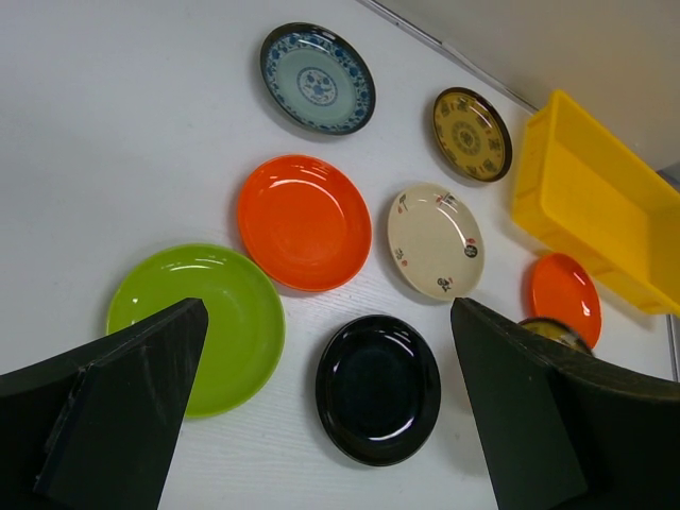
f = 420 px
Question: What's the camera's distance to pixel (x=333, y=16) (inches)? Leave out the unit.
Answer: 21.6

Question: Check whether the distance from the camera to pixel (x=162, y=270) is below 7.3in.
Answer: no

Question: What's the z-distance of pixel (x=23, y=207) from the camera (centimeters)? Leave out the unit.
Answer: 33.6

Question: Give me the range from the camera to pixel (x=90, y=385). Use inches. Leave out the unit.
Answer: 3.3

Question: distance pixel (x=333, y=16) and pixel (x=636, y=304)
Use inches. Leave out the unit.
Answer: 26.1

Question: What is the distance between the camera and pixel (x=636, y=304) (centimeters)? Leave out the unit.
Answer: 69.3

